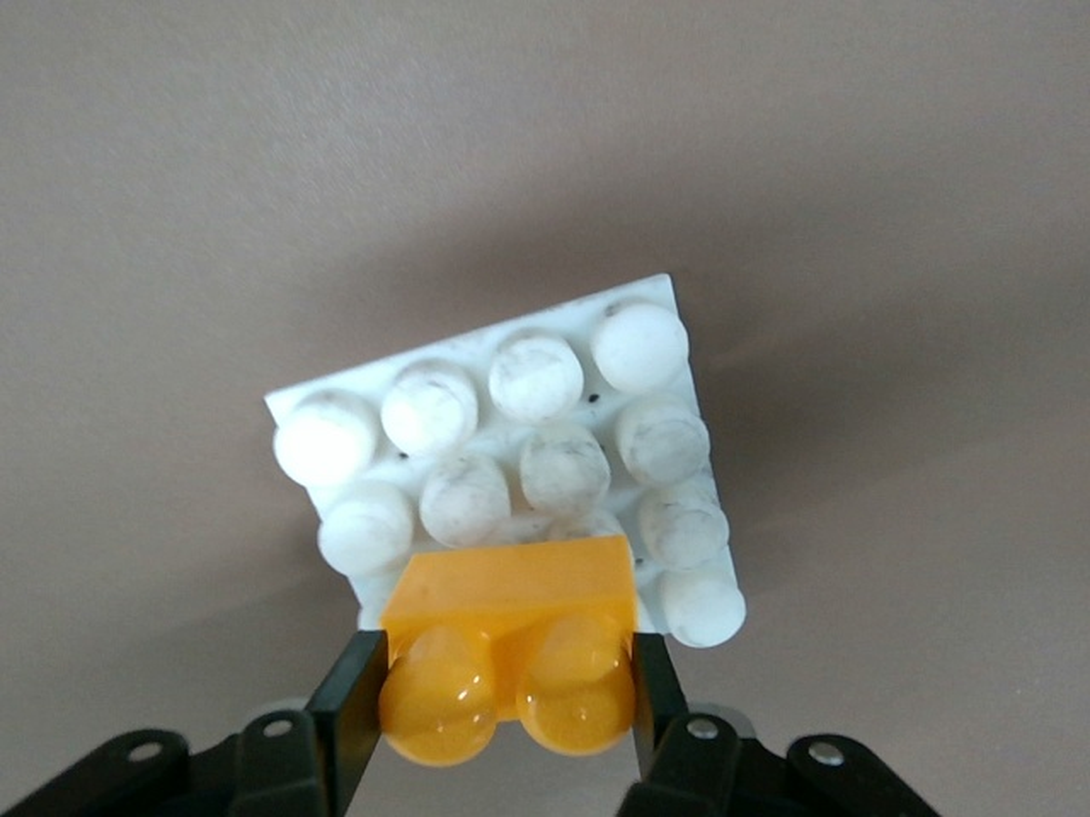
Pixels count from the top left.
1. How about the yellow block, does it exceed 5 inches across?
no
